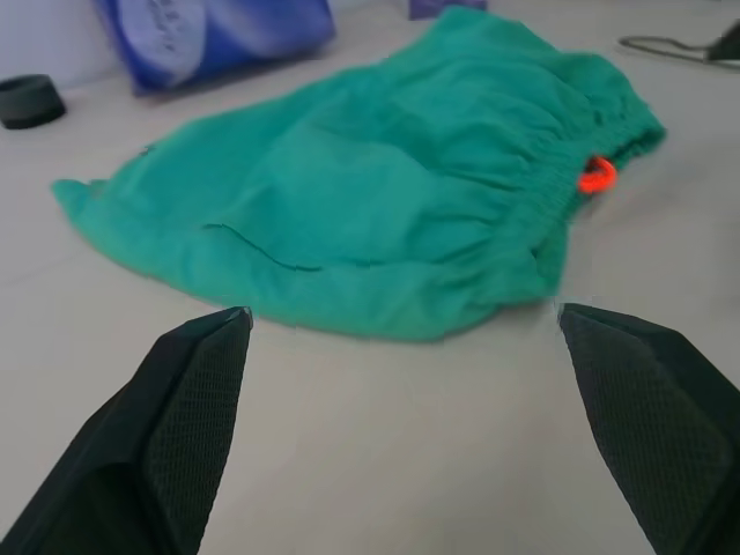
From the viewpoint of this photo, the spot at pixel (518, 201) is 25 centimetres away.
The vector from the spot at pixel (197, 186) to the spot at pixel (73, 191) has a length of 10 centimetres.
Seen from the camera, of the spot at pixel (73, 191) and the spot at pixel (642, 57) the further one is the spot at pixel (642, 57).
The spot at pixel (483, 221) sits 24 centimetres from the camera.
